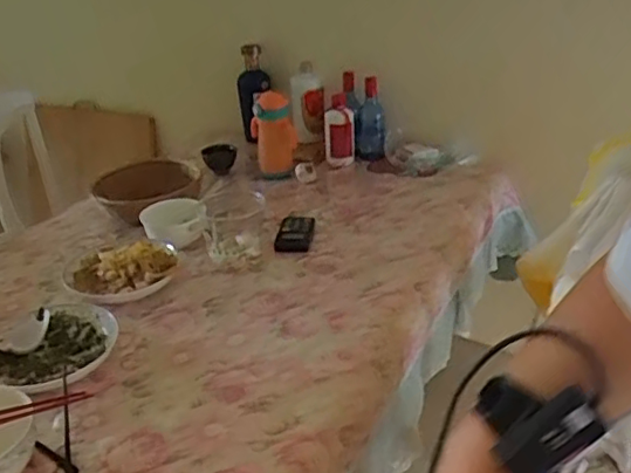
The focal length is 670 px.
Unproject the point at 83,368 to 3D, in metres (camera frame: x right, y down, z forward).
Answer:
(-0.309, 0.176, 0.881)

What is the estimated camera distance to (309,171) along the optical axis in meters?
1.561

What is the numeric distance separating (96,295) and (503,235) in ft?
3.083

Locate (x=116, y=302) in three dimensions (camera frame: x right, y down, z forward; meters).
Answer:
(-0.314, 0.104, 1.044)

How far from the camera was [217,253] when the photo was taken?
1144 mm

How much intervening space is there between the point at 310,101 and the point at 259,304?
81.7 centimetres

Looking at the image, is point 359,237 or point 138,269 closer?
point 138,269

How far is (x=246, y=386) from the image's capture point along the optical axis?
87.1cm

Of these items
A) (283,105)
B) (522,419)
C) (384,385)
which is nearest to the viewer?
(522,419)

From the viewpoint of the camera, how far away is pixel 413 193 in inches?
57.25

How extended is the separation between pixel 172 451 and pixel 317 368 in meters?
0.223

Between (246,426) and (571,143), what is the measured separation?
118.6 cm

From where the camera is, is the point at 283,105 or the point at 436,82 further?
the point at 436,82

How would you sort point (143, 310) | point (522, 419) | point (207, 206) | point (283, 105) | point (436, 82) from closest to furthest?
point (522, 419) → point (143, 310) → point (207, 206) → point (283, 105) → point (436, 82)

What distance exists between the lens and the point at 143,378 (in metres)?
0.887

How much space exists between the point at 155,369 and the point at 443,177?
0.850m

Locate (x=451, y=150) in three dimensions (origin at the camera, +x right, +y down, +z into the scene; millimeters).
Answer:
(323, -205, 1601)

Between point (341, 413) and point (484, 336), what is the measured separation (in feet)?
3.319

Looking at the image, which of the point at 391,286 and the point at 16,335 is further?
the point at 391,286

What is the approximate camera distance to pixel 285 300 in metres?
1.061

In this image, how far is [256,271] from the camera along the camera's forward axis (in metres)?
1.151

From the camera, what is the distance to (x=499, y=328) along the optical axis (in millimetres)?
1767

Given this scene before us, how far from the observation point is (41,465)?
0.754 m
